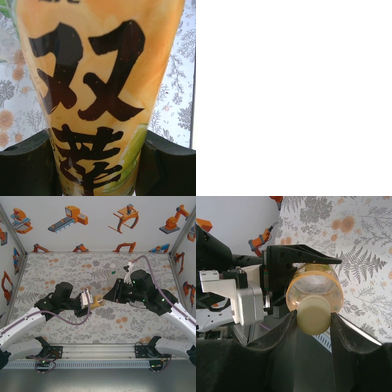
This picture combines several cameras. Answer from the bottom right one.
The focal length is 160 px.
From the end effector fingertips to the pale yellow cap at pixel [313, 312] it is 0.015 m.
